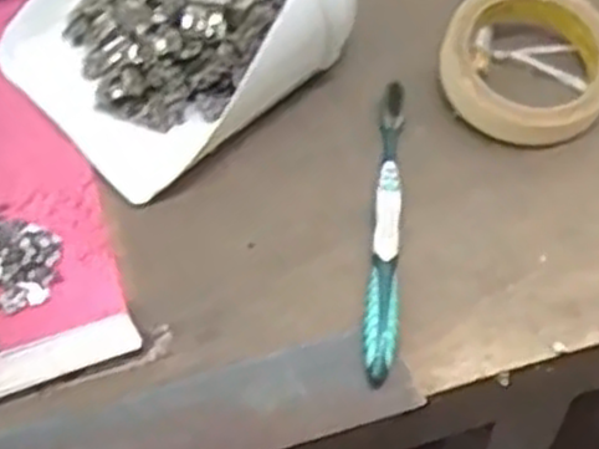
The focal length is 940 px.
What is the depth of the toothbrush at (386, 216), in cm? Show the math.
Edge pixels: (394, 81), (376, 388)
Real span across the view: about 16.0 cm
Span in pixels = sqrt((394 - 376)^2 + (388 - 81)^2) = 308 px
Distance from the camera = focal length * real span / span in pixels = 940 * 16.0 / 308 = 48.8 cm
